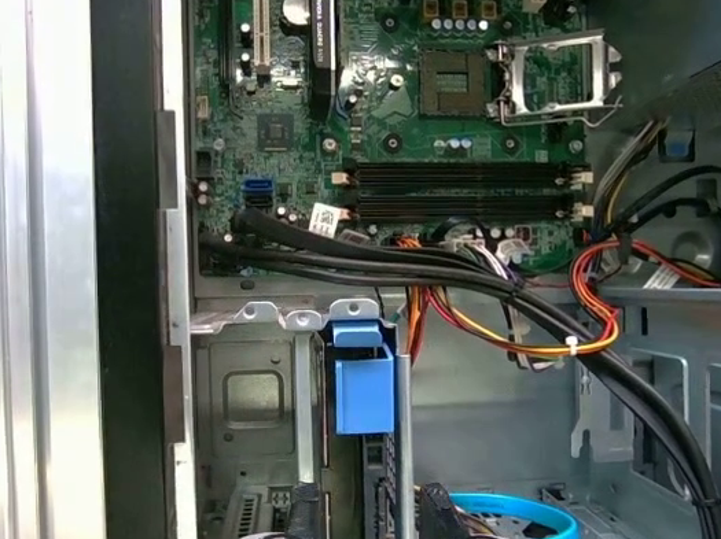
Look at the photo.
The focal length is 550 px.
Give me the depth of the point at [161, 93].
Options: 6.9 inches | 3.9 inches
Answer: 6.9 inches
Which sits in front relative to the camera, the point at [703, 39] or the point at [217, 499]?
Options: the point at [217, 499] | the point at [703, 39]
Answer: the point at [703, 39]
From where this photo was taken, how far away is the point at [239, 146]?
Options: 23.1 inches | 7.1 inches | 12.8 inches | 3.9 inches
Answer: 12.8 inches
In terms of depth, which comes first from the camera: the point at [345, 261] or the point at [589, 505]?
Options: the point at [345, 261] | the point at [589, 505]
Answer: the point at [345, 261]
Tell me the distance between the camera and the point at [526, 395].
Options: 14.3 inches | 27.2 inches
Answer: 14.3 inches
